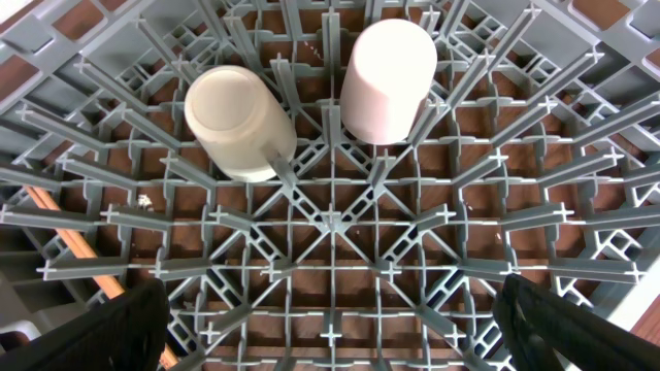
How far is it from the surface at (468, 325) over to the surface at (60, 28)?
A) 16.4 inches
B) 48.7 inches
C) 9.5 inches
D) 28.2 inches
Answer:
A
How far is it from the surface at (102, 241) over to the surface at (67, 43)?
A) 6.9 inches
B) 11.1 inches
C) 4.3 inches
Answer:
A
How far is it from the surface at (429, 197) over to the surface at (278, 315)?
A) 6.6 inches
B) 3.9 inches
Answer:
A
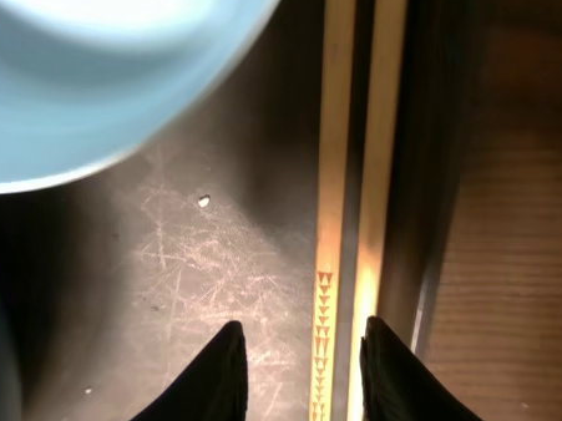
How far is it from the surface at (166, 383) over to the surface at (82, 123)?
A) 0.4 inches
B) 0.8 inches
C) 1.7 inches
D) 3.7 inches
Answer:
D
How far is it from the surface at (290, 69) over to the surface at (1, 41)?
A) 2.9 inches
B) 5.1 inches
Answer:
A
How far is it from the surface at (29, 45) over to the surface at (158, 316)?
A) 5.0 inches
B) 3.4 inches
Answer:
B
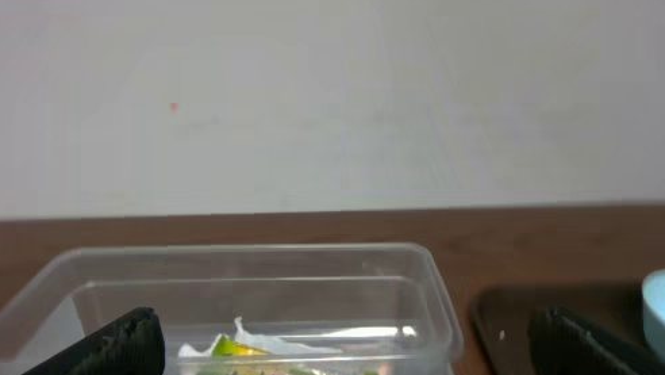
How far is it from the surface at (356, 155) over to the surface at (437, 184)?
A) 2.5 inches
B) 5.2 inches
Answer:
B
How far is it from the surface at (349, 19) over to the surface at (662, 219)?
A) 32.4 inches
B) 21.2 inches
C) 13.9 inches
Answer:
B
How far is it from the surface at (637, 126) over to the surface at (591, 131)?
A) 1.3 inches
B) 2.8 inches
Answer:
B
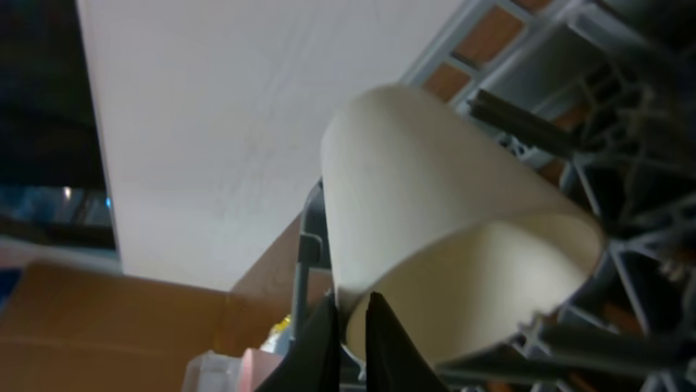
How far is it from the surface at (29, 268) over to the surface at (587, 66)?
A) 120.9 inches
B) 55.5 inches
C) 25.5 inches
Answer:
B
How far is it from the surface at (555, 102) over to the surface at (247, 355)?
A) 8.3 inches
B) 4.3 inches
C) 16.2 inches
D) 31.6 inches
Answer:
C
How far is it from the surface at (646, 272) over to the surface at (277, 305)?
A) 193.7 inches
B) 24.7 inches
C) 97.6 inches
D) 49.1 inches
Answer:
B
